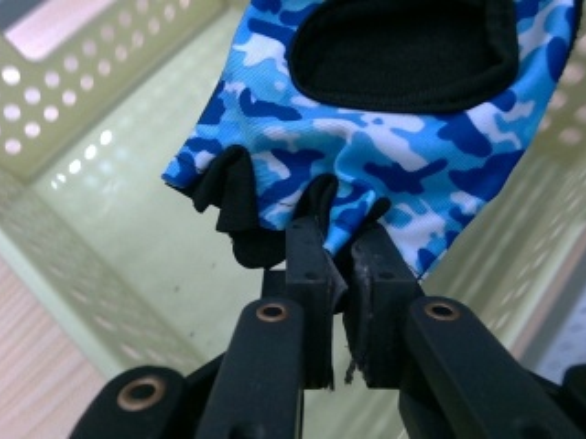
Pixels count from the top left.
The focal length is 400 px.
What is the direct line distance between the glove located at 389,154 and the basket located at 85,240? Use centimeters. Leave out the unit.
20.9
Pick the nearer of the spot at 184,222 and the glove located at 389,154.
glove located at 389,154
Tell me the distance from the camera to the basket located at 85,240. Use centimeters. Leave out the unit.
23.4
